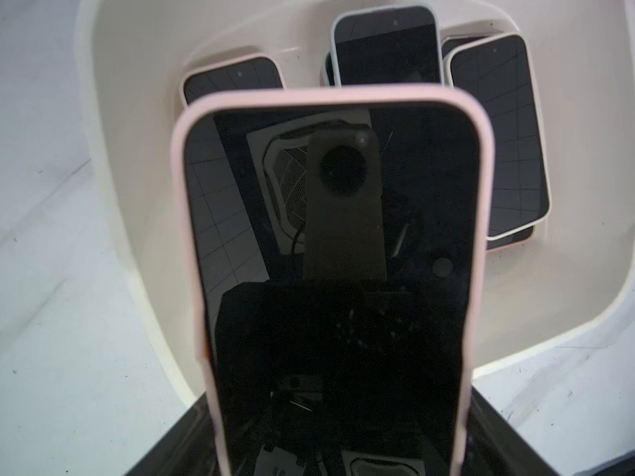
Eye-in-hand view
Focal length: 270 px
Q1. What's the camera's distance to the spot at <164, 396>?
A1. 242 mm.

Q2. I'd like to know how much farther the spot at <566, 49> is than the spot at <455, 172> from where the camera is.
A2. 152 mm.

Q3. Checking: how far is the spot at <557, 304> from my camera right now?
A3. 196 mm.

